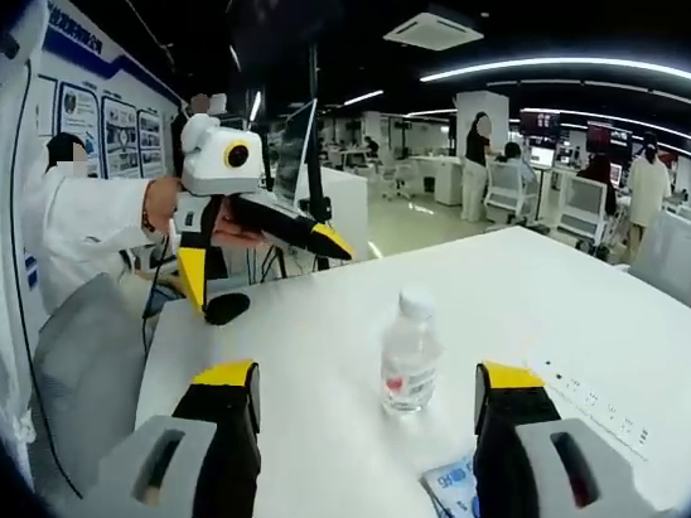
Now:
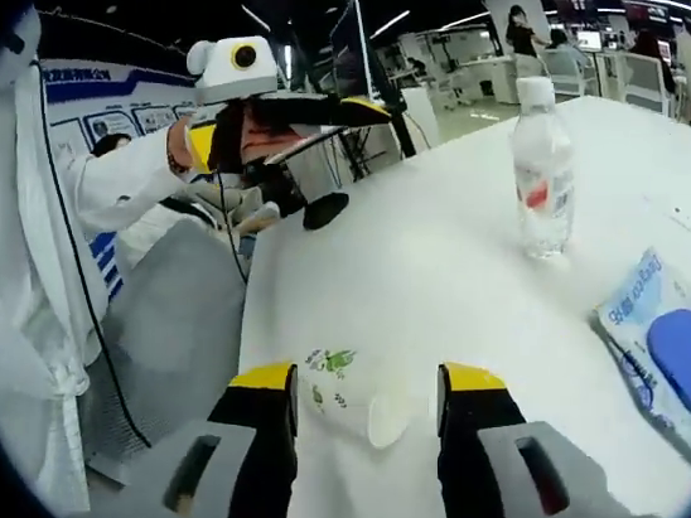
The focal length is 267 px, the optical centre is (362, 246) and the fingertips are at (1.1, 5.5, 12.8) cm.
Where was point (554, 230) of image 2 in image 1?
[409, 400]
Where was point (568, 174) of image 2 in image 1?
[428, 372]
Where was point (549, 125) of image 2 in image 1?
[420, 331]
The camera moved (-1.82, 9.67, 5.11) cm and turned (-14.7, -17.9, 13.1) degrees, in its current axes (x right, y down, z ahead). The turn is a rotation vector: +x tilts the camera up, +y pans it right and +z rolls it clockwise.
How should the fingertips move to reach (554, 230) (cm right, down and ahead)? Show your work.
In image 1: (409, 400)
Lens distortion: too large to triangulate
Depth: about 19.7 cm
Right of the camera: about 17.5 cm
Down from the camera: about -1.5 cm
Offset = (right, down, depth) - fingertips = (17.5, -1.5, 19.7) - (1.1, 5.5, 12.8) = (16.4, -7.0, 6.9) cm
Between the fingers? no
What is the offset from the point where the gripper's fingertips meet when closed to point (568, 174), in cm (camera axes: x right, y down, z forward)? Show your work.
In image 1: (428, 372)
Lens distortion: too large to triangulate
Depth: about 16.3 cm
Right of the camera: about 16.7 cm
Down from the camera: about -5.8 cm
Offset = (right, down, depth) - fingertips = (16.7, -5.8, 16.3) - (1.1, 5.5, 12.8) = (15.6, -11.3, 3.5) cm
Between the fingers? no
